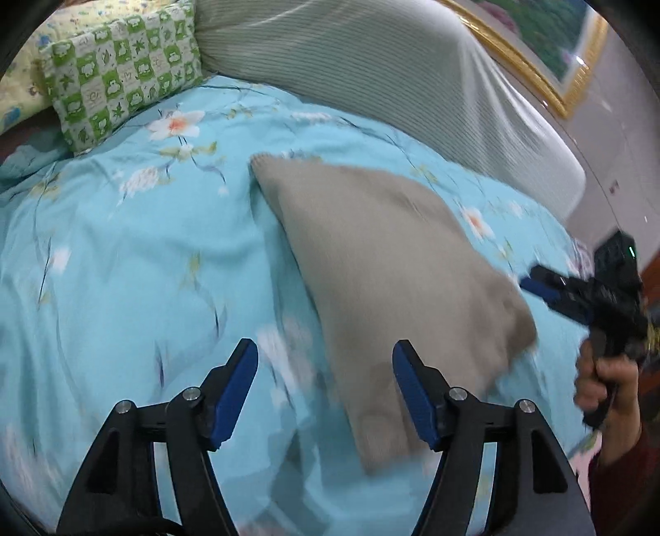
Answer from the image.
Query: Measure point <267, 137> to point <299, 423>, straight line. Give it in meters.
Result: 0.35 m
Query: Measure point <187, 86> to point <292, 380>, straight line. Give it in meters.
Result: 0.48 m
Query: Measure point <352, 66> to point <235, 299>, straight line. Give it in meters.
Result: 0.45 m
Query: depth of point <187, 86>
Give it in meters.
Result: 0.31 m
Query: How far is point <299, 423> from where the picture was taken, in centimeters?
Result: 13 cm
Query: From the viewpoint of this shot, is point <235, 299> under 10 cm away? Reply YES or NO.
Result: NO
